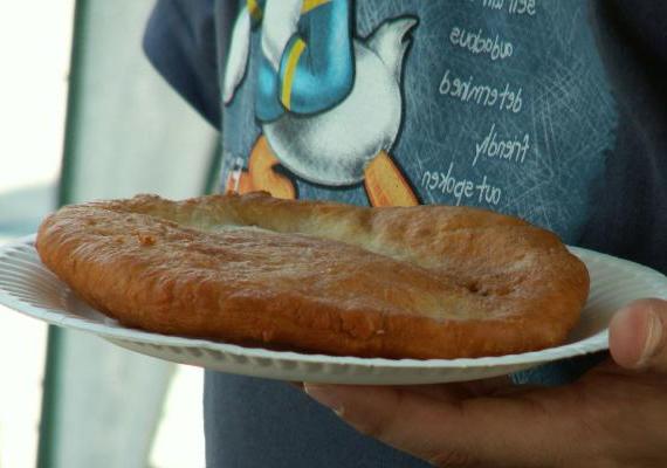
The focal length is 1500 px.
How long is the golden brown crust at 322,273 physically? Roughly 195 millimetres
